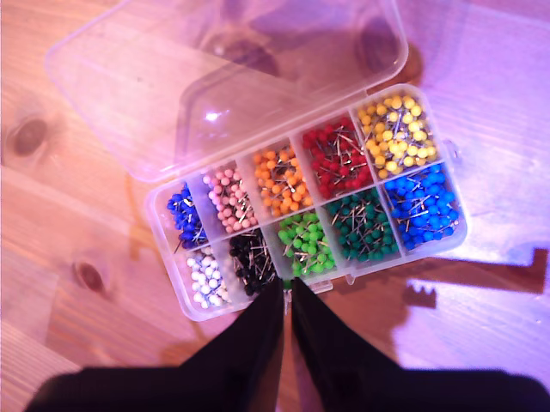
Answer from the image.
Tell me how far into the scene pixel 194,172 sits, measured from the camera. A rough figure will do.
That's 17 centimeters.
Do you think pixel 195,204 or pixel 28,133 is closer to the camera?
Pretty sure it's pixel 195,204.
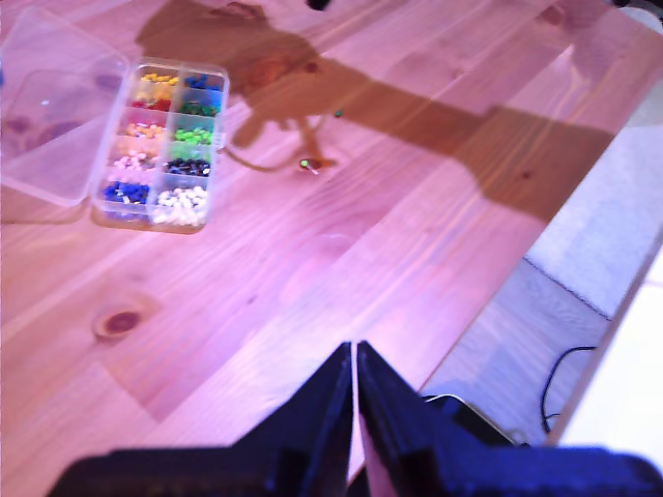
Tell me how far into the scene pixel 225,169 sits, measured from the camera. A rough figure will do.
That's 31 centimeters.
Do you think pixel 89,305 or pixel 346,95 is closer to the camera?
Pretty sure it's pixel 89,305.
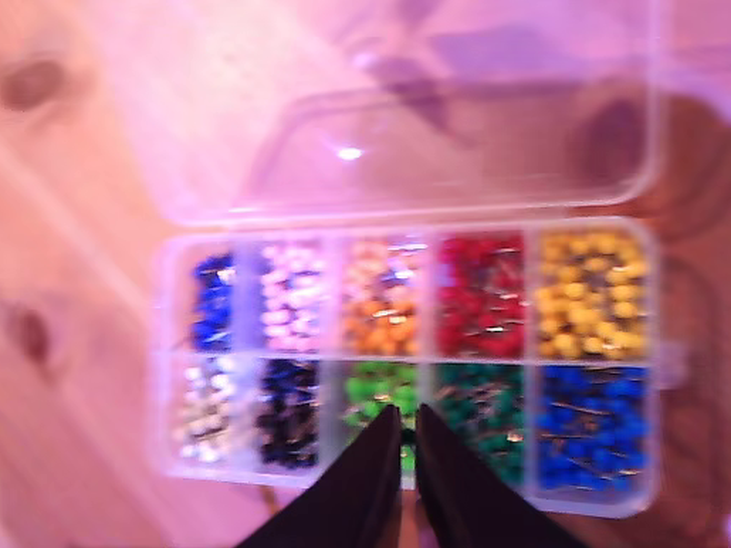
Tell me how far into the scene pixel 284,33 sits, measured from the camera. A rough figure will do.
That's 19 centimeters.
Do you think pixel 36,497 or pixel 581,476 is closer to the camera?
Pretty sure it's pixel 581,476.
